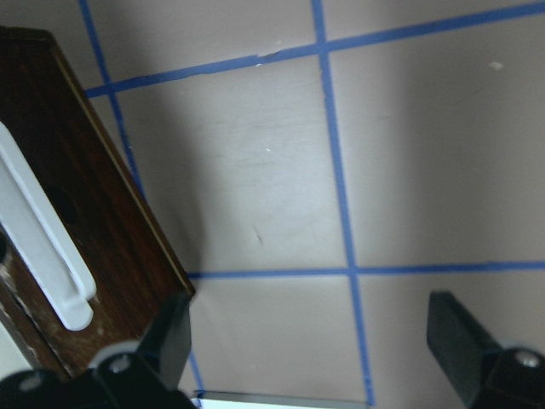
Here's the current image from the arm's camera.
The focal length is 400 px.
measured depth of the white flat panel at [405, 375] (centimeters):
47.7
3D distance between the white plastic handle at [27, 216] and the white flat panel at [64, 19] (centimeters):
23.0
